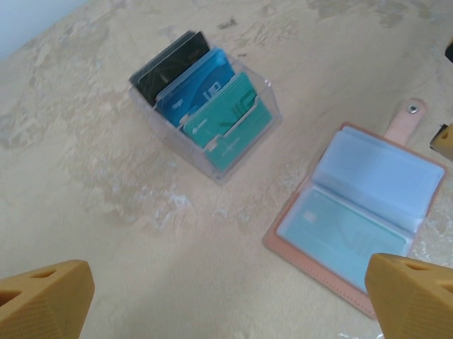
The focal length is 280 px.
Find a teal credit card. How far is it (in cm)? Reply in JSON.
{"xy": [217, 116], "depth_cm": 27.0}
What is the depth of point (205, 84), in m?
0.278
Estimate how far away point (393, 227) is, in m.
0.232
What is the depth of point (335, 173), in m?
0.257
